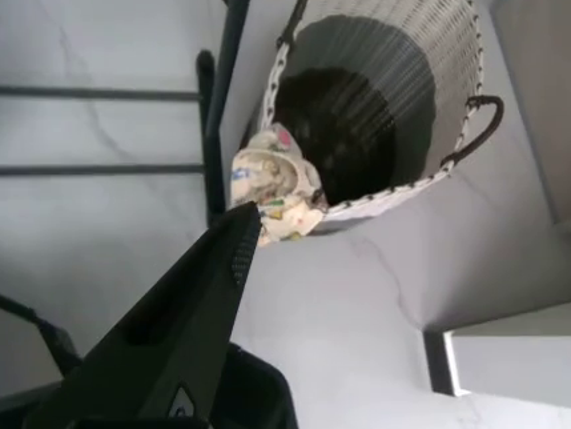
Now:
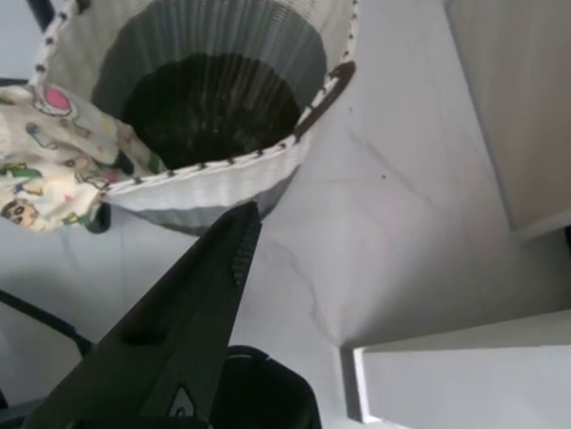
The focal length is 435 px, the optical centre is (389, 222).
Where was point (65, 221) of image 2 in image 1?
[285, 239]
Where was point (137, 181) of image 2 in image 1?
[348, 205]
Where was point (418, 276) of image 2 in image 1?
[481, 266]
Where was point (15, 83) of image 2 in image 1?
[137, 94]
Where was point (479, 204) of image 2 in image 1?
[527, 199]
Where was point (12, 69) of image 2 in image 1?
[133, 81]
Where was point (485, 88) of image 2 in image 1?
[530, 91]
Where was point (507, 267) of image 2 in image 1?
[551, 255]
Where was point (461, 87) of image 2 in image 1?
[507, 89]
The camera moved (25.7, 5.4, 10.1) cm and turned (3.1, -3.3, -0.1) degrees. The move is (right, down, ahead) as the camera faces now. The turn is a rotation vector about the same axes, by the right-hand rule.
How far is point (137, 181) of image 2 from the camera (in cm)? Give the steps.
Same point in image 1: (348, 205)
Lens distortion: small
With the camera's turn undone = (348, 205) rotated by (-3.1, 3.3, 0.1) degrees = (373, 229)
Disparity in x = 373 - 137 = 236 px
Pixels from centre = 373 - 389 = -16 px
Depth = (focal length · move right - pixels from centre · move ahead) / disparity = (435 · 25.7 - (-16) · 10.1) / 236 = (11179.5 - (-161.6)) / 236 = 11341.1 / 236 = 48.1 cm
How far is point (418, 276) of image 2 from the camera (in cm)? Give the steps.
Same point in image 1: (481, 266)
Lens distortion: small
With the camera's turn undone = (481, 266) rotated by (-3.1, 3.3, 0.1) degrees = (508, 291)
Disparity in x = 508 - 418 = 90 px
Pixels from centre = 508 - 389 = 119 px
Depth = (focal length · move right - pixels from centre · move ahead) / disparity = (435 · 25.7 - 119 · 10.1) / 90 = (11179.5 - 1201.9) / 90 = 9977.6 / 90 = 110.9 cm
